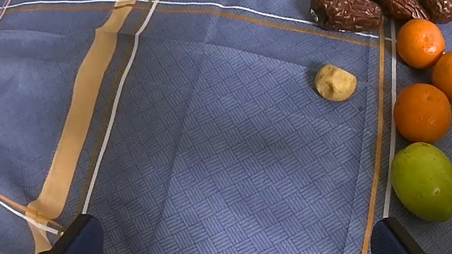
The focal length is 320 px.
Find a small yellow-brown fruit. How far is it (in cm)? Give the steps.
Position in the image: (335, 83)
Opposite edges: (316, 75), (353, 93)
Span in the image = sqrt((353 - 316)**2 + (93 - 75)**2) = 41 px
Physical span ~ 2.6 cm
Depth = focal length * physical span / span in the image = 320 * 2.6 / 41 = 20.3 cm
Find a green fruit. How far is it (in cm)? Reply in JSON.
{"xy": [426, 182], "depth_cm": 14.8}
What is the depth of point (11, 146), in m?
0.23
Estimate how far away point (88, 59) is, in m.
0.25
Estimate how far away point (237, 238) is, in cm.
18.3
